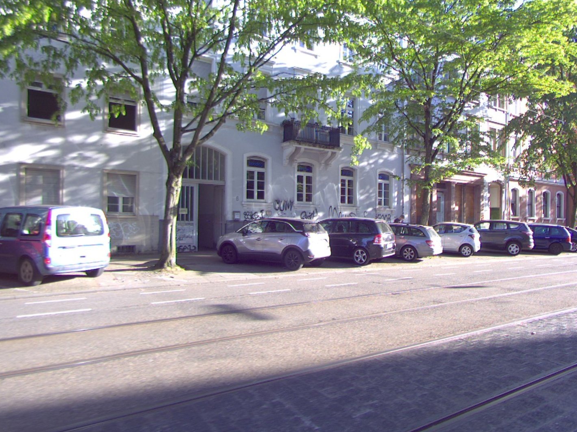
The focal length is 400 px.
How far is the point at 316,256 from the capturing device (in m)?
12.8

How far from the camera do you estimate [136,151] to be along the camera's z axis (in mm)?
16180

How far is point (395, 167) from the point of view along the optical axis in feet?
75.4

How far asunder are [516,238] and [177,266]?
646 inches

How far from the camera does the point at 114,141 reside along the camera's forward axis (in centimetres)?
1582

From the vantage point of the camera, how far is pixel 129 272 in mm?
11356

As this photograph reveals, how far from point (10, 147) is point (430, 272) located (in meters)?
14.3

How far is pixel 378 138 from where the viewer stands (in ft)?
75.6

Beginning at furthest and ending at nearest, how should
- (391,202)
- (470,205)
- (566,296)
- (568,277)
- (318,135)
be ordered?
(470,205), (391,202), (318,135), (568,277), (566,296)

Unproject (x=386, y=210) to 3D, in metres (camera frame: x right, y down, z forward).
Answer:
(5.69, -0.32, 22.65)

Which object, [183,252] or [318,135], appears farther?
[318,135]

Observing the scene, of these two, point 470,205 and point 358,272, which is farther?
point 470,205

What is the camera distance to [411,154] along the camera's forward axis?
23.7 m

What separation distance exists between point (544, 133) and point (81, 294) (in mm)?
25767

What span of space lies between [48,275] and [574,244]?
83.5 feet

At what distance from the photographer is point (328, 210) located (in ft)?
67.6

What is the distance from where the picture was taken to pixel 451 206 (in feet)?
83.2

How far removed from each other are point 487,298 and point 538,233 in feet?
53.5

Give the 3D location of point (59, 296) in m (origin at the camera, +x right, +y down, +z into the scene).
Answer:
(-4.69, 1.60, 8.77)

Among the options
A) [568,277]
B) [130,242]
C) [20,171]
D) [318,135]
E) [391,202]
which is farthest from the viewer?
[391,202]

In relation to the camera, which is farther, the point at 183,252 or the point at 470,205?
the point at 470,205

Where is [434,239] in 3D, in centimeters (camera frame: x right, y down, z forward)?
(589, 89, 1557)

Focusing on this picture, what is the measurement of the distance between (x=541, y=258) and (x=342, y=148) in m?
10.8
